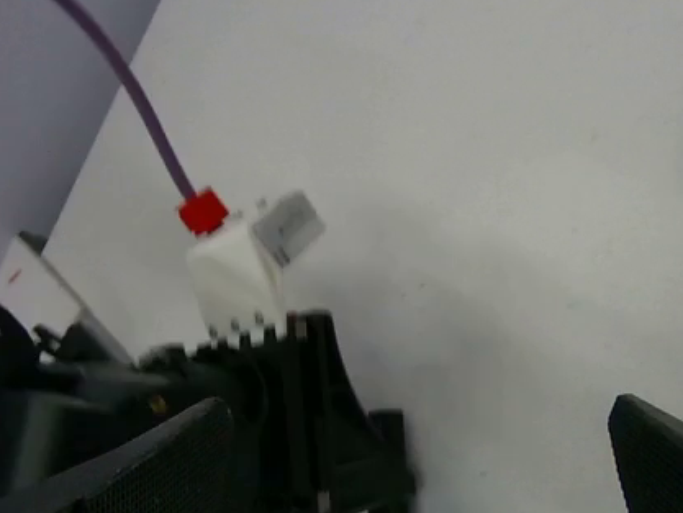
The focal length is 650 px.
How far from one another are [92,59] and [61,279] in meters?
0.244

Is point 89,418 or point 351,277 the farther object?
point 351,277

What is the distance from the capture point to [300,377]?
0.974 ft

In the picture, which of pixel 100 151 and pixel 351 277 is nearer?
pixel 351 277

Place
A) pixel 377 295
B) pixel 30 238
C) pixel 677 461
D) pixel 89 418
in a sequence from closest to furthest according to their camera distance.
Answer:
1. pixel 677 461
2. pixel 89 418
3. pixel 377 295
4. pixel 30 238

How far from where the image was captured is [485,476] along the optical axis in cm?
35.1

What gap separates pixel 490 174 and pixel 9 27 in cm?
54.7

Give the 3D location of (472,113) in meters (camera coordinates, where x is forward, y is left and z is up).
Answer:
(0.441, -0.089, 0.097)

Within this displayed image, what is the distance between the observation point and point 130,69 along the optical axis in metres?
0.779

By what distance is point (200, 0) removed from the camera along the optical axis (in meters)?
0.723

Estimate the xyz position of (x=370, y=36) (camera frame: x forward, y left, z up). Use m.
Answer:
(0.533, -0.025, 0.174)

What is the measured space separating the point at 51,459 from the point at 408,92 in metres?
0.365

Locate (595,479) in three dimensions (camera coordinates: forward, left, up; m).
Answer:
(0.311, -0.131, -0.115)

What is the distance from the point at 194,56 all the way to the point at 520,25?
37.5 cm

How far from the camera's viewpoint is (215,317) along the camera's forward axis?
12.59 inches

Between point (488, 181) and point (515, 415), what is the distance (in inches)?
6.01

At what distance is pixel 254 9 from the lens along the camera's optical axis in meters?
0.653

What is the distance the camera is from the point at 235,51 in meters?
0.651

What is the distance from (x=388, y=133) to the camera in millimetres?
485

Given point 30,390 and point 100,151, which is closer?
point 30,390

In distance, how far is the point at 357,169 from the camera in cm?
49.5

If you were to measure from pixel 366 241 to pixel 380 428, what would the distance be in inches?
5.61

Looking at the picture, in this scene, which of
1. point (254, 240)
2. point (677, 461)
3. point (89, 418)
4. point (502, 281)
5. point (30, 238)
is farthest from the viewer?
point (30, 238)
